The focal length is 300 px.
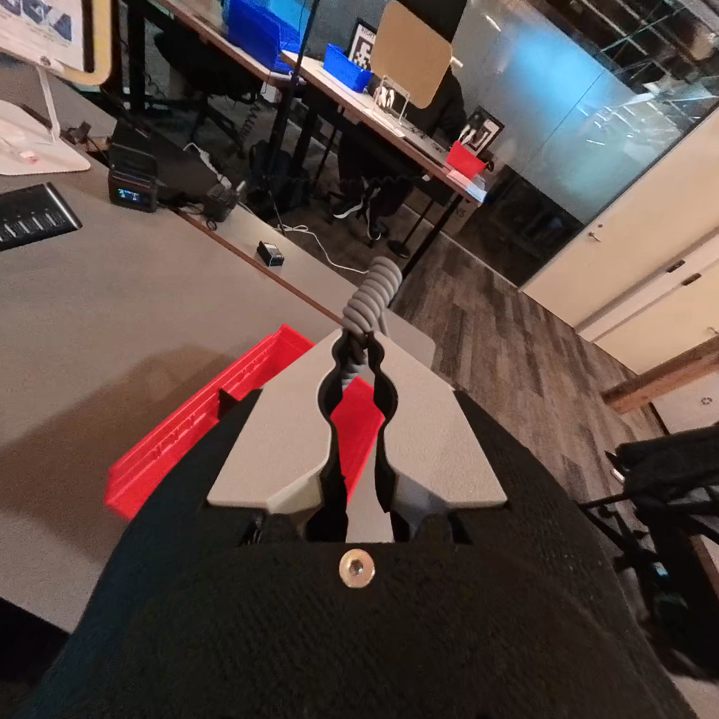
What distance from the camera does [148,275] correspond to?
1.746 ft

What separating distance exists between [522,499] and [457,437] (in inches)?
0.77

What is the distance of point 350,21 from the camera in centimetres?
289.3

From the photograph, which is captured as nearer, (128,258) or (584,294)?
(128,258)

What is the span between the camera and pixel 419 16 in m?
1.22

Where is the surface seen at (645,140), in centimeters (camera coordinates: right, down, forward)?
(265.6, -202.7, 279.9)

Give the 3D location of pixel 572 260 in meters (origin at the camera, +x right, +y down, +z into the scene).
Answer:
(2.489, -1.165, 3.534)

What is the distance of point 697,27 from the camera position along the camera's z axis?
2.36 m

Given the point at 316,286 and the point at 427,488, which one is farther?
the point at 316,286

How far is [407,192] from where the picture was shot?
2.12 metres

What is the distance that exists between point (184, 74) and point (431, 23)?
1.73 m

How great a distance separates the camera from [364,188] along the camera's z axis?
2.32 m

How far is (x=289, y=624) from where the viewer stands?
44mm

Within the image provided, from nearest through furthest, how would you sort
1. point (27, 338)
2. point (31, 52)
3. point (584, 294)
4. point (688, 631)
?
point (27, 338) < point (31, 52) < point (688, 631) < point (584, 294)

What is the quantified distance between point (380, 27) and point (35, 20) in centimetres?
135.5

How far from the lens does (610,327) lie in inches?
149.72

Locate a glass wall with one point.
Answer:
(583, 97)

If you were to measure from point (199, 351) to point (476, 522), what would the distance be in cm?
51.9
